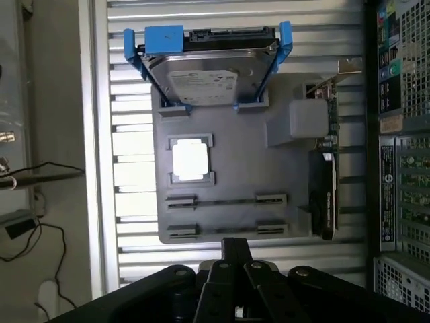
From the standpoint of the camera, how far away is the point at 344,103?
1.124 feet

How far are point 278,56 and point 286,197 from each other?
0.556 ft

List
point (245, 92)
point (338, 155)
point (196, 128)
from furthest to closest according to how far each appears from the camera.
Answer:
point (196, 128) > point (245, 92) > point (338, 155)

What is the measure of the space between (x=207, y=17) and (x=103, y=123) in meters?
0.194

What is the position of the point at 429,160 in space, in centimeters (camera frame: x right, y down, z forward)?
(22.3, -0.4, 27.1)

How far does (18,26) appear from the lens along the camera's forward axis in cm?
112.2

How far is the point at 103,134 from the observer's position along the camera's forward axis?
345mm

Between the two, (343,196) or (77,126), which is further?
(77,126)

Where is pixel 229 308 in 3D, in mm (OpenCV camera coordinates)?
(4, 42, 76)

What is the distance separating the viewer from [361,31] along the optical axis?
1.101ft

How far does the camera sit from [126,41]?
0.573 ft

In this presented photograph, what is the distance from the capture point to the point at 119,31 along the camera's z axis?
1.125ft

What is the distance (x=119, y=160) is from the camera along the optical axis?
347 mm

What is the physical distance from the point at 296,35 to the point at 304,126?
20.8 cm

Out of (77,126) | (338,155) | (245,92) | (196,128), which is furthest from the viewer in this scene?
(77,126)

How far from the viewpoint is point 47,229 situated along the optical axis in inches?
49.27

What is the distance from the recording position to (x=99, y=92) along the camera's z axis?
348mm

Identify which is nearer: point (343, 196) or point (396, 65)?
point (396, 65)

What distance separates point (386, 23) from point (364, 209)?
22.6 centimetres

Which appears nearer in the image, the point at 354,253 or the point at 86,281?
the point at 354,253

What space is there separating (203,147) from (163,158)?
0.054 metres

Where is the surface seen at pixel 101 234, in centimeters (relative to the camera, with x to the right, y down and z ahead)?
(-15.0, 9.2, 34.9)

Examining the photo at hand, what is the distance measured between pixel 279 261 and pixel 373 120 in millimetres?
213
